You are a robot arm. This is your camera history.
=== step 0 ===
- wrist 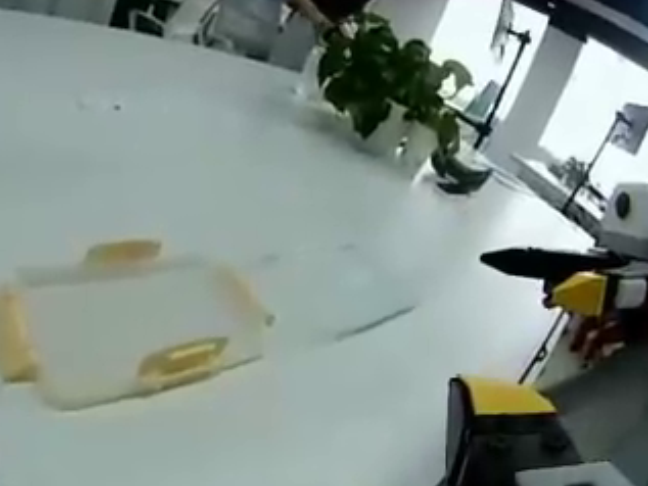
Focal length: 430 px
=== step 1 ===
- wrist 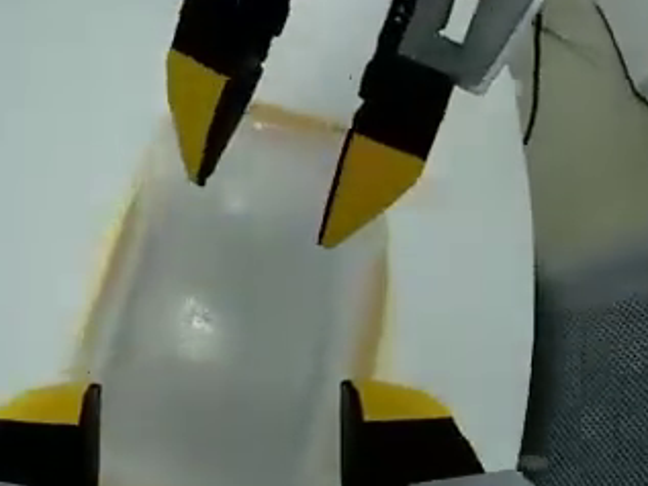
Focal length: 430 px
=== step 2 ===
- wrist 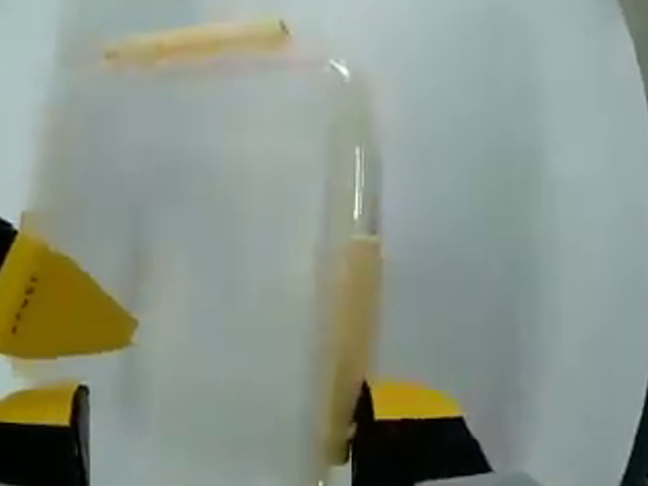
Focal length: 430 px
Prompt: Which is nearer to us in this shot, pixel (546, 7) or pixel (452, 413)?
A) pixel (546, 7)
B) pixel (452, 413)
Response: B) pixel (452, 413)

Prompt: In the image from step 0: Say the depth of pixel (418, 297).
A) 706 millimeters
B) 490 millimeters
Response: B) 490 millimeters

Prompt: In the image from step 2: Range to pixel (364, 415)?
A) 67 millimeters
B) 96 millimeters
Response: B) 96 millimeters

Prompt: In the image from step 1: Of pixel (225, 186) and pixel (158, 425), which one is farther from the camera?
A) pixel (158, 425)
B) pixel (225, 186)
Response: B) pixel (225, 186)

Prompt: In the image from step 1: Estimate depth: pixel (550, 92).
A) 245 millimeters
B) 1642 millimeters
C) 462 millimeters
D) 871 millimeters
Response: B) 1642 millimeters

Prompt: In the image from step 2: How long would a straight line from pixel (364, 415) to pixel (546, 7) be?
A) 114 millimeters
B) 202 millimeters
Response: B) 202 millimeters

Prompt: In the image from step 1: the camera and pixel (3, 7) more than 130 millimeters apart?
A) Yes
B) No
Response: A) Yes

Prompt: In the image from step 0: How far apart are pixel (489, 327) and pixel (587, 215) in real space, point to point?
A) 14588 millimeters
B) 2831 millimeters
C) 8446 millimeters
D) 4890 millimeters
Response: B) 2831 millimeters

